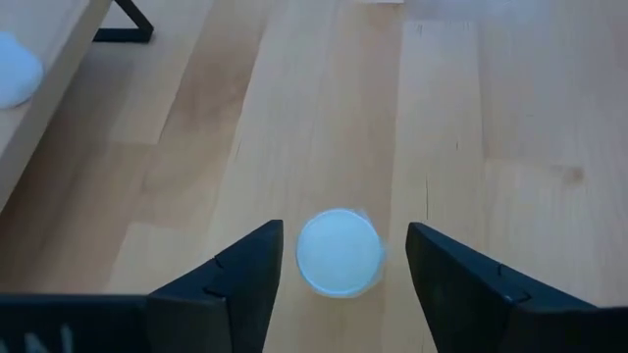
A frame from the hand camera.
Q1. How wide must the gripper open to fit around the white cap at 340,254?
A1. Roughly 26 millimetres.

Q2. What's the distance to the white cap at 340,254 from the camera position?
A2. Maybe 96 millimetres.

